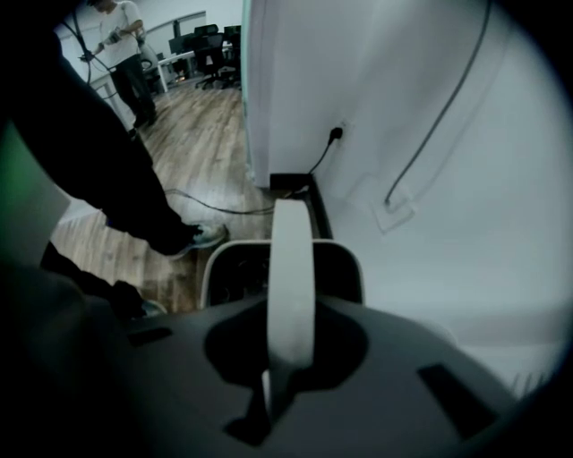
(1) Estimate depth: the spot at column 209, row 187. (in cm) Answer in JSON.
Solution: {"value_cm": 61.2}
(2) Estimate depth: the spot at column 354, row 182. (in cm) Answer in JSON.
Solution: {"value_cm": 33.1}
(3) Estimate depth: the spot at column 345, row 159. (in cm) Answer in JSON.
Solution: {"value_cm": 35.7}
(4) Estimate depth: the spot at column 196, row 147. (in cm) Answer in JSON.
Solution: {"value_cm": 73.7}
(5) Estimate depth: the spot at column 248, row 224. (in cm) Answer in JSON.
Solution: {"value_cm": 55.6}
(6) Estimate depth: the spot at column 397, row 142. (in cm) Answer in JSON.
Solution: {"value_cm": 18.3}
